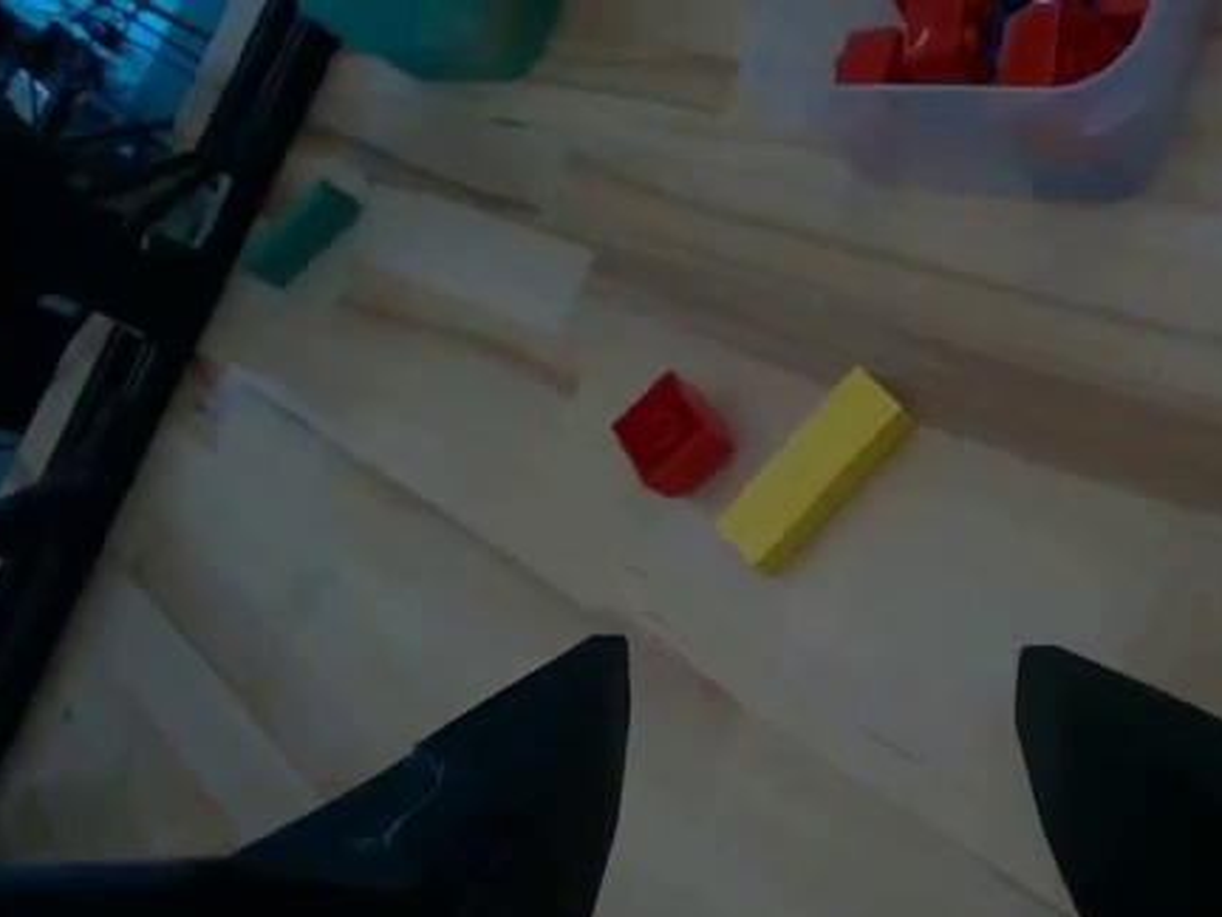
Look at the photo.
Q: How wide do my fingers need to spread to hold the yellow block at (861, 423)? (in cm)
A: Approx. 2.8cm
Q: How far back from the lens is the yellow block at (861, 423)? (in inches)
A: Approx. 11.8in
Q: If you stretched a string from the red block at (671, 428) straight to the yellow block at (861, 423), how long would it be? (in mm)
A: Approx. 72mm
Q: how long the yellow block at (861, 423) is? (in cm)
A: Approx. 7.1cm
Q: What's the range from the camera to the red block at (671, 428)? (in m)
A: Approx. 0.332m
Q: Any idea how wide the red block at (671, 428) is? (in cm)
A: Approx. 3.9cm
